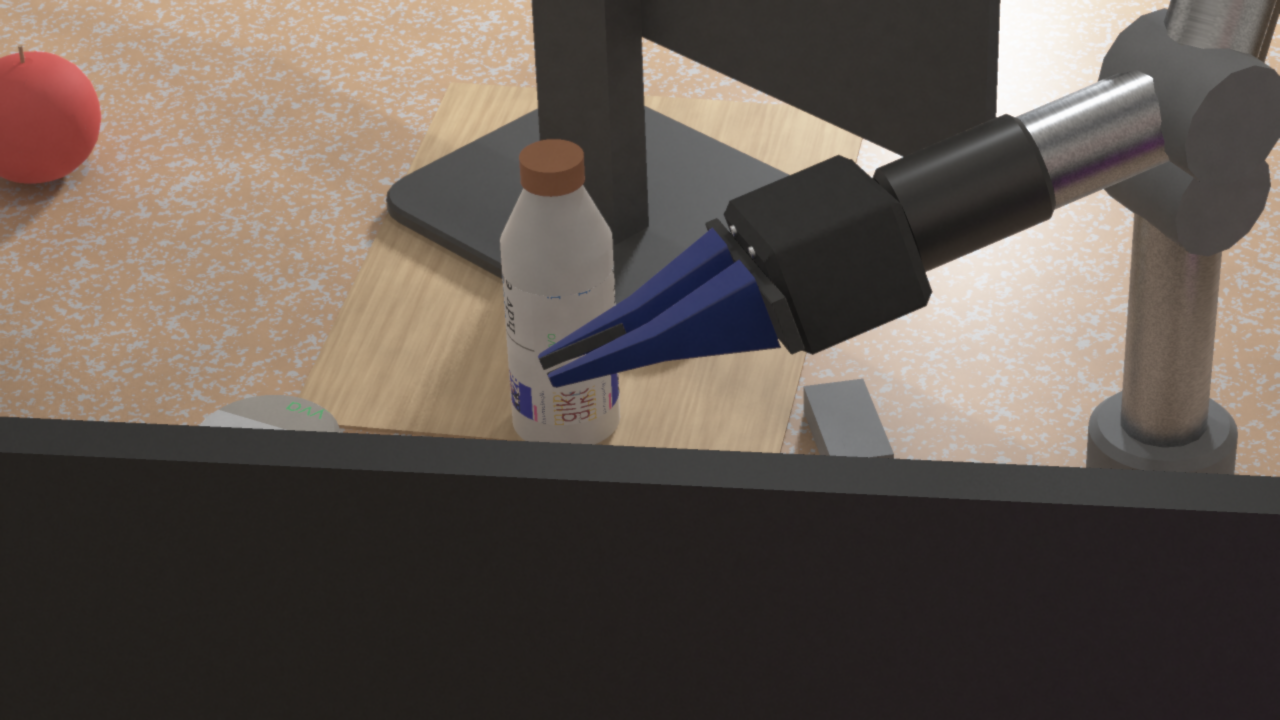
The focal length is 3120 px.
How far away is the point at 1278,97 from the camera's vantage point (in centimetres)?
124.1

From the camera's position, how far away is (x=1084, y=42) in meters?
1.826

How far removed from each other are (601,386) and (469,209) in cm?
21.4

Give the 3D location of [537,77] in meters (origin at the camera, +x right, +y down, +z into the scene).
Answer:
(-0.053, -0.147, 1.625)

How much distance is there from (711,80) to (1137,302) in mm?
460

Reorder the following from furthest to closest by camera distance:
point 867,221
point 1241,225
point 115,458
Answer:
point 1241,225 > point 867,221 > point 115,458

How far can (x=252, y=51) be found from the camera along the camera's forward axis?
1850 millimetres

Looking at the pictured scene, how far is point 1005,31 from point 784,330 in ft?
2.283

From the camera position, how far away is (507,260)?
146.0 centimetres

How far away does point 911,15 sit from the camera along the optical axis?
1.439m

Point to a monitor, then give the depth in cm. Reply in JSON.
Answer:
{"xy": [688, 174], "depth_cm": 169.5}

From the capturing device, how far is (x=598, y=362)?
1221 mm

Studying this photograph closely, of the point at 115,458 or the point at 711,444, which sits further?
the point at 711,444

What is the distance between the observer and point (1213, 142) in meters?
1.234

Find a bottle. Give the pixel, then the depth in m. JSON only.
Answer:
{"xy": [556, 295], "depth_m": 1.456}

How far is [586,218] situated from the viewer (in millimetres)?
1451

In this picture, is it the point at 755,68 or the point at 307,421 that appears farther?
the point at 755,68

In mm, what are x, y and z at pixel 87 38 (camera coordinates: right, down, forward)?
(-331, -193, 1870)

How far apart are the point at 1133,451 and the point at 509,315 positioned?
11.77 inches
